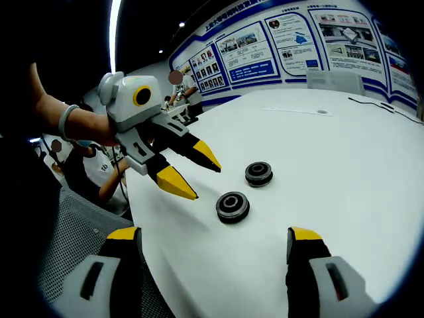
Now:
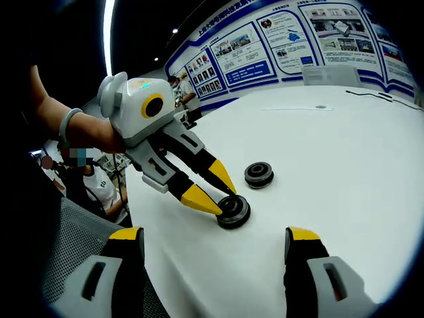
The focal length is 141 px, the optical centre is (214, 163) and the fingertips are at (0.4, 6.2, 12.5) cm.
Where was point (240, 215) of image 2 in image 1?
[239, 211]
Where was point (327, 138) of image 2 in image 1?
[326, 143]
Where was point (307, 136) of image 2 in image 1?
[307, 140]
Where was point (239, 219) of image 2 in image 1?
[238, 215]
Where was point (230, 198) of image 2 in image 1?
[231, 194]
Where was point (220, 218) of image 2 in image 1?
[220, 213]
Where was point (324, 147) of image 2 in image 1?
[323, 151]
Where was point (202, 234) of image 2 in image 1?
[200, 229]
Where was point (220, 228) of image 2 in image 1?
[219, 223]
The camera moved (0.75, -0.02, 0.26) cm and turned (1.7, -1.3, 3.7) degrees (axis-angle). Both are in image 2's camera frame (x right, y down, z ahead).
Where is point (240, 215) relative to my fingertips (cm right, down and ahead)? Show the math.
Match in image 1: (239, 211)
Lens distortion: small
Without the rotation = (239, 211) rotated by (-1.7, 1.3, -3.7) degrees = (246, 214)
Parallax in x = 246 − 240 = 6 px, too small to triangulate
Depth ≈ 14.7 cm
Right of the camera ≈ 2.8 cm
Down from the camera ≈ 5.7 cm
From the fingertips = (right, down, depth) − fingertips = (2.8, 5.7, 14.7) − (0.4, 6.2, 12.5) = (2.4, -0.5, 2.2) cm
Would the fingertips close on that exact spot? no
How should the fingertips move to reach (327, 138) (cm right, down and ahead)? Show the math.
Match in image 1: (326, 143)
Lens distortion: too large to triangulate
Depth ≈ 21.2 cm
Right of the camera ≈ 22.7 cm
Down from the camera ≈ -5.0 cm
From the fingertips = (right, down, depth) − fingertips = (22.7, -5.0, 21.2) − (0.4, 6.2, 12.5) = (22.3, -11.2, 8.7) cm
Would the fingertips close on that exact spot? no
